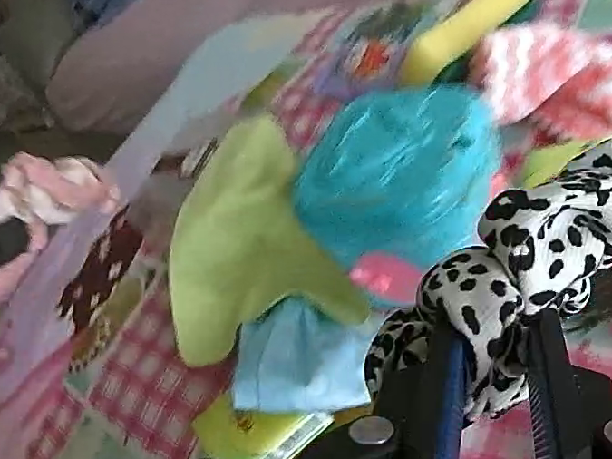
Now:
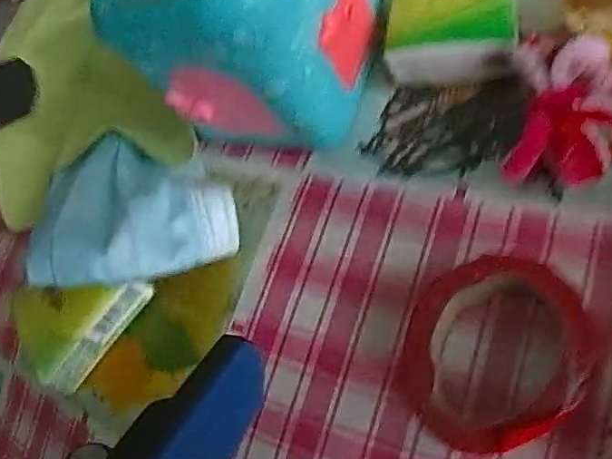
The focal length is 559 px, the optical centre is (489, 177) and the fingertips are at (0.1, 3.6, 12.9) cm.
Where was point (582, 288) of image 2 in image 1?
out of view
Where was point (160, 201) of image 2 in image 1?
[347, 351]
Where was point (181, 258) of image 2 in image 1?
[363, 396]
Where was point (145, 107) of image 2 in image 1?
[324, 278]
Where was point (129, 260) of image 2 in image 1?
[324, 394]
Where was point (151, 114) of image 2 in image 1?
[331, 284]
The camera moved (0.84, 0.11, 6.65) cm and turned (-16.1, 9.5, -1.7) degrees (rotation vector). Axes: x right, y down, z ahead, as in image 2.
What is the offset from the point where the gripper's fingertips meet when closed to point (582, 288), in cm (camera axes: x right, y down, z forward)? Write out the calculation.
Same point in image 1: out of view, so can't triangulate
Depth by eye ≈ 16.4 cm
Right of the camera = (x − centre x) × depth / focal length = (582 − 489) × 16.4 / 559 = 2.7 cm
Down from the camera = (y − centre y) × depth / focal length = (288 − 177) × 16.4 / 559 = 3.3 cm
From the fingertips = (right, down, depth) − fingertips = (2.7, 3.3, 16.4) − (0.1, 3.6, 12.9) = (2.6, -0.3, 3.5) cm
Would closing now pinch that exact spot? no
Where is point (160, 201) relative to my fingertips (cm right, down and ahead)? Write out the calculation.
Same point in image 1: (347, 351)
Lens distortion: too large to triangulate
Depth by eye ≈ 16.6 cm
Right of the camera ≈ -11.2 cm
Down from the camera ≈ 0.8 cm
From the fingertips = (right, down, depth) − fingertips = (-11.2, 0.8, 16.6) − (0.1, 3.6, 12.9) = (-11.3, -2.8, 3.7) cm
Would closing now pinch that exact spot? no
